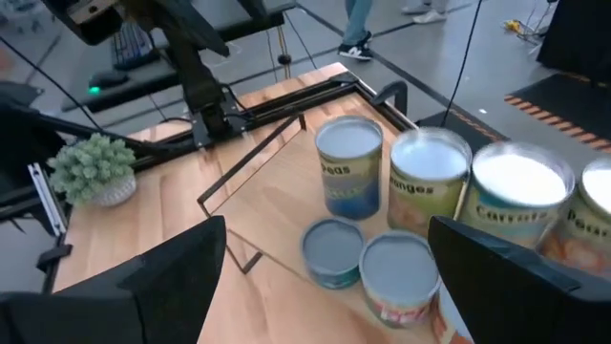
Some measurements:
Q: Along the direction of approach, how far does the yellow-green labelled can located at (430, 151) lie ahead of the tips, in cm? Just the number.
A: 17.2
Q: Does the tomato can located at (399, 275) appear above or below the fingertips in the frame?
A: Below.
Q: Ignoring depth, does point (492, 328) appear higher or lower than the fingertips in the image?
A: Lower.
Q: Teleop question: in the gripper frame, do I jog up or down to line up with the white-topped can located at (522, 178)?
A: down
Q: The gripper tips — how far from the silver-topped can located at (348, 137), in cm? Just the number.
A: 21.2
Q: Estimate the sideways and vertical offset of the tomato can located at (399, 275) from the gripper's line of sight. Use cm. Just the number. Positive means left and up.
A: (-6.6, -10.6)
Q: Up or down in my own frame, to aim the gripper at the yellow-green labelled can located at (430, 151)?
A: down
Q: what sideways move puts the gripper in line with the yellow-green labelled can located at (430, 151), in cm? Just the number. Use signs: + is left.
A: -10.3
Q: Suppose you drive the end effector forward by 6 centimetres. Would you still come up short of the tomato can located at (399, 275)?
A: Yep.
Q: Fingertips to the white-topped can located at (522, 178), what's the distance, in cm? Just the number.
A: 20.7
